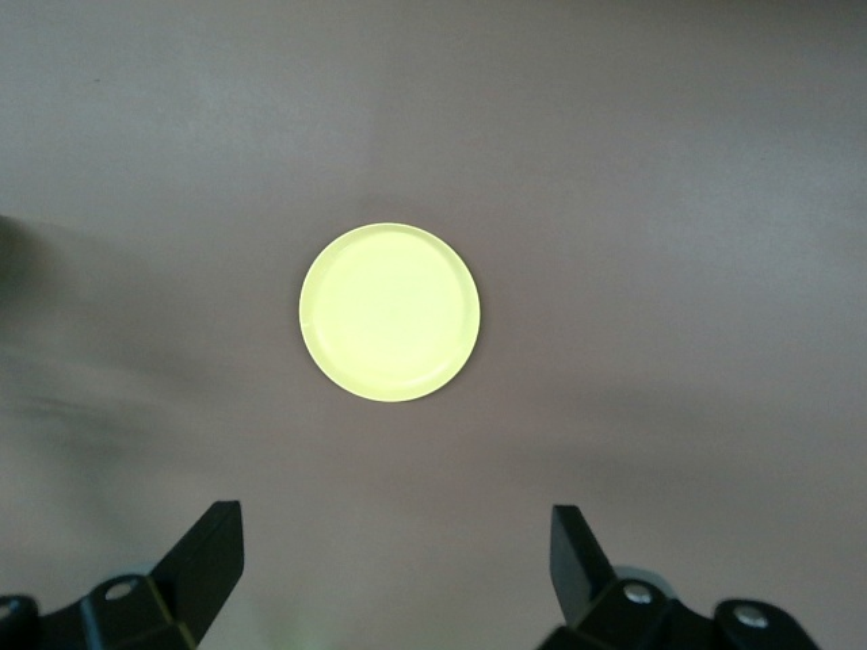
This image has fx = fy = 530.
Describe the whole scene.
A pale yellow-green round object, like a plate or lid, lies on a plain grey surface. Two black gripper fingers reach in from the bottom corners, and there are soft shadows on the surface, with a darker one at the left edge.
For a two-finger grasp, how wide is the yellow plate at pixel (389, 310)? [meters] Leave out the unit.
0.188
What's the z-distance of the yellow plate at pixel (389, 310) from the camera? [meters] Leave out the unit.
0.550
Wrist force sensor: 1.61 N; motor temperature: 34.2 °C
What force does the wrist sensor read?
1.61 N
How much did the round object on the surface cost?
The photo can't show that.
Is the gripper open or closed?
The gripper is open, with its two fingers well apart.
